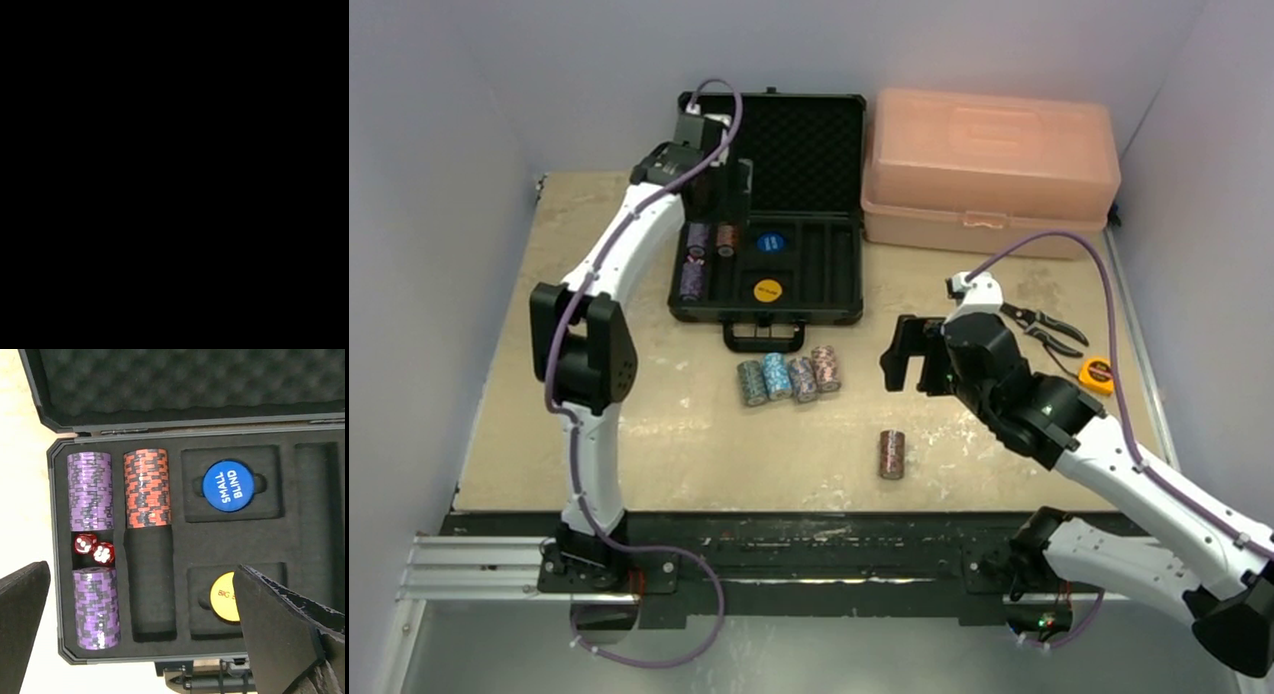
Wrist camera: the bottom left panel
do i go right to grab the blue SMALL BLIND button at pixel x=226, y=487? yes
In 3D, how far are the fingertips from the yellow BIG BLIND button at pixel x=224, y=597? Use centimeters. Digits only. 18.4
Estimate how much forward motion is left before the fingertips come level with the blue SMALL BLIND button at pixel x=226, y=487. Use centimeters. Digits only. 14.6
